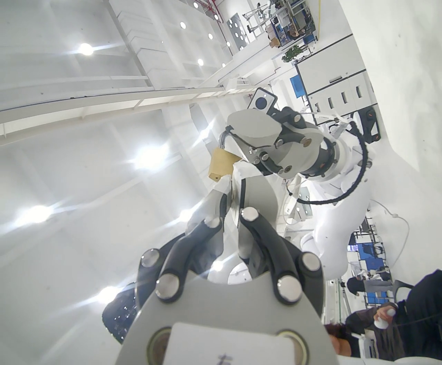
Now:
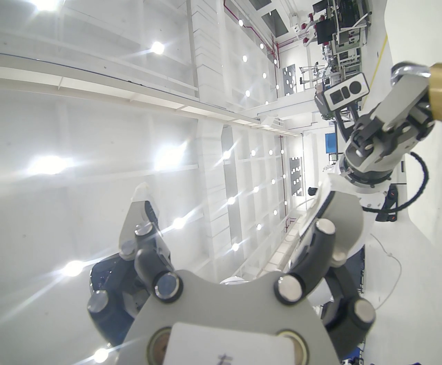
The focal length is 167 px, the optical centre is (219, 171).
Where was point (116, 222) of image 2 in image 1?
[125, 239]
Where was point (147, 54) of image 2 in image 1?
[78, 61]
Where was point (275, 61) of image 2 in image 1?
[215, 17]
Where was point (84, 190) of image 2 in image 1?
[80, 223]
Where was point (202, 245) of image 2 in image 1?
hidden
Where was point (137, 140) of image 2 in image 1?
[110, 154]
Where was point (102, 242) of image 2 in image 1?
[121, 262]
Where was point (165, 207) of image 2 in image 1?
[166, 206]
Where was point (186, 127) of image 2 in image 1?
[152, 122]
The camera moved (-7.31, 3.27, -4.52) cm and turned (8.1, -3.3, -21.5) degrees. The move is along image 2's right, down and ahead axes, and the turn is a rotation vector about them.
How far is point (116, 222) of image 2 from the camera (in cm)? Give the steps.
In image 1: (125, 239)
Lens distortion: small
With the camera's turn undone = (125, 239) rotated by (-8.1, 3.3, 21.5) degrees = (110, 225)
Shift in x = 110 - 116 = -6 px, too small to triangulate
Depth by eye ~ 271.5 cm
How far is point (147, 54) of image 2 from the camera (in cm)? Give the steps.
In image 1: (78, 61)
Lens distortion: too large to triangulate
Depth by eye ~ 311.4 cm
